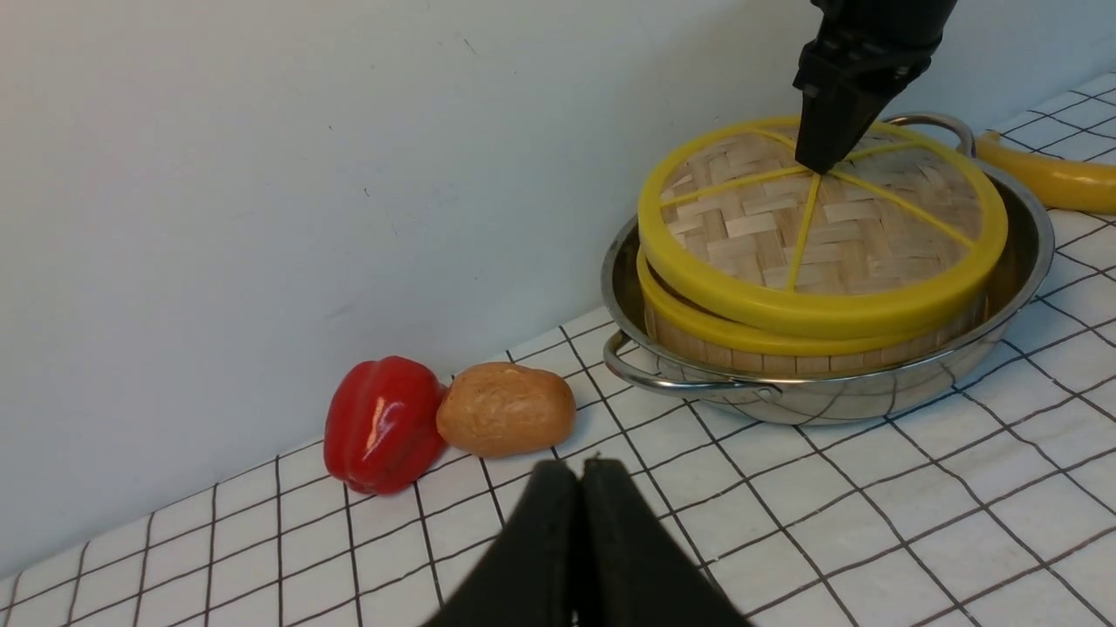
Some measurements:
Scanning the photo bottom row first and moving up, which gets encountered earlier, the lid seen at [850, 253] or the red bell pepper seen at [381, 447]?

the red bell pepper

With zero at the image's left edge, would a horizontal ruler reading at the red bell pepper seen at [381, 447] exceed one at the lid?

no

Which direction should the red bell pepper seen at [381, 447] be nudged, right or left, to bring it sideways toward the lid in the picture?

right

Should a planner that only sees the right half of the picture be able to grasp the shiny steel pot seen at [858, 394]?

yes

